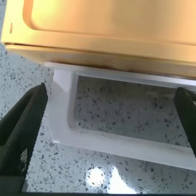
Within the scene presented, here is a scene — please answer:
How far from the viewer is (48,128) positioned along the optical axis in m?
0.172

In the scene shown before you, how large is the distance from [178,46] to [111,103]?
0.090 m

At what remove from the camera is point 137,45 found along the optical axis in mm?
84

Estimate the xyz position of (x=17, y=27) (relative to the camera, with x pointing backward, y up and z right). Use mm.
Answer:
(-92, 37, -42)

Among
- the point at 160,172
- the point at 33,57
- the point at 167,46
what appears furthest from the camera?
the point at 160,172

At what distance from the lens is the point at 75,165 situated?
0.166 meters

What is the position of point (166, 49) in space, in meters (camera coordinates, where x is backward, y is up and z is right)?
(-0.082, 0.023, 0.032)

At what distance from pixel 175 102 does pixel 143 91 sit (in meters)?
0.038

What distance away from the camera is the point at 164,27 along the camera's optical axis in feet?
0.289

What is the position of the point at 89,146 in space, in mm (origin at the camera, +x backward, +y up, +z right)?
(-123, -34, -6)

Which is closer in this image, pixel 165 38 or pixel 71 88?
pixel 165 38

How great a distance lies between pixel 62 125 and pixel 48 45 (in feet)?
0.194

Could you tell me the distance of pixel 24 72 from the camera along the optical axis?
0.582 feet

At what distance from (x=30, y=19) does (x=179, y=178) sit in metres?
0.166

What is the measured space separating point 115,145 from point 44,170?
9.0cm

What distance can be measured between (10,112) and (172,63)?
0.086 meters

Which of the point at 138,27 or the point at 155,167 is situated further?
the point at 155,167

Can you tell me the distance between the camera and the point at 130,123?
0.526ft

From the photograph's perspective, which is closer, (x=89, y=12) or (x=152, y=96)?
(x=89, y=12)

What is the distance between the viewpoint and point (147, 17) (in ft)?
0.294

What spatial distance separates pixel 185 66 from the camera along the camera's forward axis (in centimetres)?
8.3

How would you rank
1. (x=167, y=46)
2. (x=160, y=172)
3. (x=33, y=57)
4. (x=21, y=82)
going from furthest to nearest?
(x=21, y=82)
(x=160, y=172)
(x=33, y=57)
(x=167, y=46)

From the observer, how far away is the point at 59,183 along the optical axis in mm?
168
